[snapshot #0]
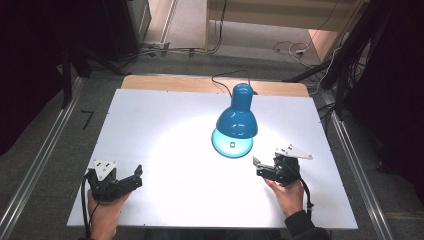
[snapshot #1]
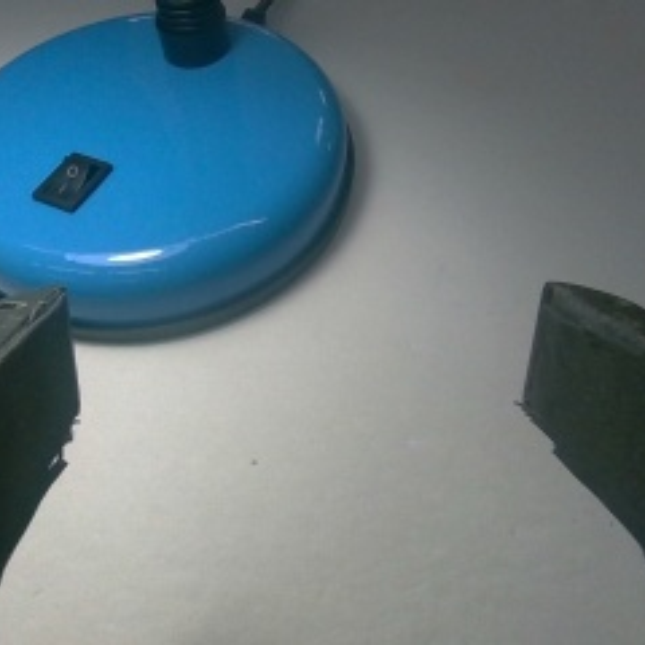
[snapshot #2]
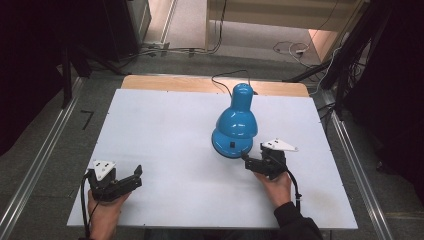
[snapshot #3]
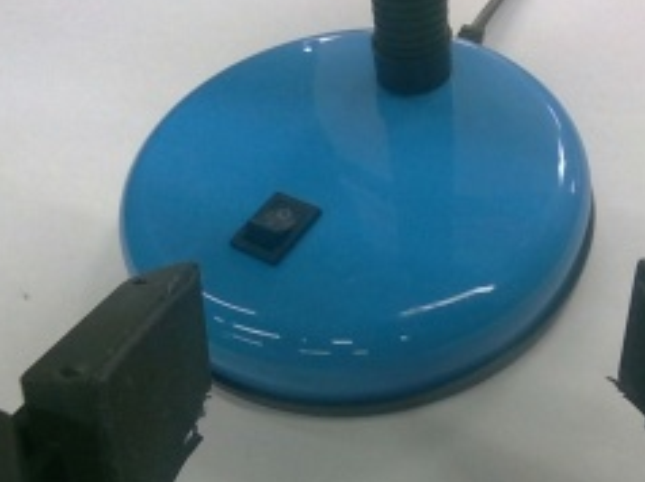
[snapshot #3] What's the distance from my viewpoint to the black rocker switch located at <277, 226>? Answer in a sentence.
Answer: The estimated depth of the black rocker switch located at <277, 226> from the camera is 15.4 cm.
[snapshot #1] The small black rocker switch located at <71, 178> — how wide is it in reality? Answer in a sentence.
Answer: Side to side, the width of the small black rocker switch located at <71, 178> is about 2.0 cm.
